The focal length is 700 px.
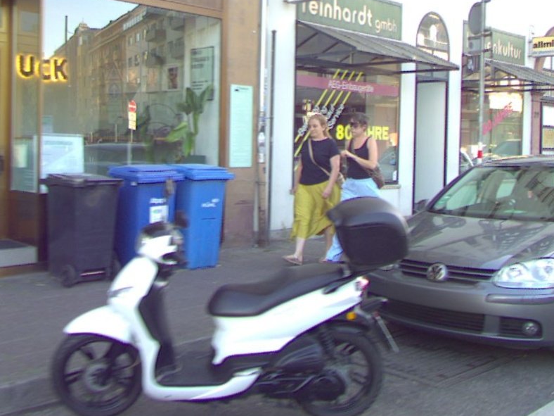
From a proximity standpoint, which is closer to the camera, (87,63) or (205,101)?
(205,101)

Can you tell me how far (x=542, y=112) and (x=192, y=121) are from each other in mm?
9510

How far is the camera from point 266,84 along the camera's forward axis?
29.3ft

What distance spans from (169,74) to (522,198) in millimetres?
4218

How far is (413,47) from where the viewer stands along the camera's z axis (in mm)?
10500

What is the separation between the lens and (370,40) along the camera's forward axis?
31.3ft

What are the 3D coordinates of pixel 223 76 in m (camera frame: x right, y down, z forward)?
(-0.66, -1.56, 8.51)

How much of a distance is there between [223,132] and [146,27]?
271cm

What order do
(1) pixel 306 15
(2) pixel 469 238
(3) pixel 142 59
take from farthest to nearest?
(3) pixel 142 59 > (1) pixel 306 15 > (2) pixel 469 238

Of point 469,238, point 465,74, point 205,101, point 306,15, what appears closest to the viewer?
point 469,238

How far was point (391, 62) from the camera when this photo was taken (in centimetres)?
1175

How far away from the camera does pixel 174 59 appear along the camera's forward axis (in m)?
9.71

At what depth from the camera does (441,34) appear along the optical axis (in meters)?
12.8

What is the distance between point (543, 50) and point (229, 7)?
29.5 ft

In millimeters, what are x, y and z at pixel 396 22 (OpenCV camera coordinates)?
(1877, -2854, 11350)

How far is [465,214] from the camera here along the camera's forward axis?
6.08 meters

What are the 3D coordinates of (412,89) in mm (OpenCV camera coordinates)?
(2184, -1900, 11835)

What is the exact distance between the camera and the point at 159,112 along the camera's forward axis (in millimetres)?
10068

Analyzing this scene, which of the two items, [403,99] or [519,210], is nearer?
[519,210]

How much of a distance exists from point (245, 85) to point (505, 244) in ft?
14.3

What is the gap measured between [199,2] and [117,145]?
11.4 ft

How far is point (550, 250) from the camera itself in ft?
17.2

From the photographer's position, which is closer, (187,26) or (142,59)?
(187,26)
